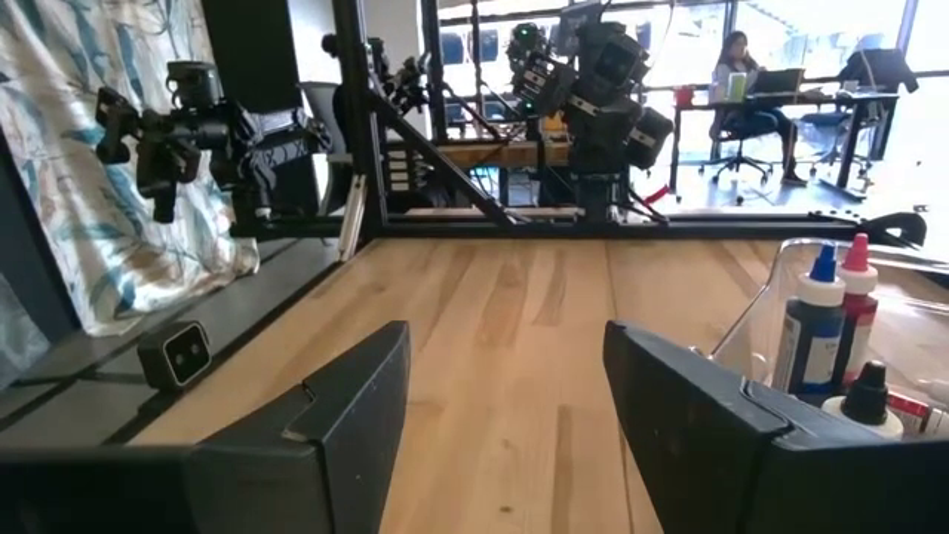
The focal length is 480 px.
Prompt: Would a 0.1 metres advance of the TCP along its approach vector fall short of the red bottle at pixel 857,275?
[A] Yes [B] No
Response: [A]

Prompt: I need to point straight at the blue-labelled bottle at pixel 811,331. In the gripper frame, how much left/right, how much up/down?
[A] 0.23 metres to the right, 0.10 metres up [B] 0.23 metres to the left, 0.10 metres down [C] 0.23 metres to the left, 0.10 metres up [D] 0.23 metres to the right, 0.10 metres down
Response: [D]

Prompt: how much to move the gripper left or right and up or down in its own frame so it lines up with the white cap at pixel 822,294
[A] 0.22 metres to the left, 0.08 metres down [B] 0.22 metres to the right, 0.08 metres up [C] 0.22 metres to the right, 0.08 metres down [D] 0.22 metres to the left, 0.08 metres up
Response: [C]

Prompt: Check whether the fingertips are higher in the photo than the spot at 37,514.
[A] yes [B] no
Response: [A]

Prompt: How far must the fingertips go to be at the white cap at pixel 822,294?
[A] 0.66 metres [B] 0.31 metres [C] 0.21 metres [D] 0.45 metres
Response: [B]

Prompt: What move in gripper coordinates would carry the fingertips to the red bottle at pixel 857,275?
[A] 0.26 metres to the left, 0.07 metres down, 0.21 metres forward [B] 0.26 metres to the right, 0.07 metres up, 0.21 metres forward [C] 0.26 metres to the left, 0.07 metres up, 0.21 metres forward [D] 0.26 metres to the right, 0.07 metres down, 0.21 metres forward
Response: [D]

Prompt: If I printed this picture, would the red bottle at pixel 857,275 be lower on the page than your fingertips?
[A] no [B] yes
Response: [A]

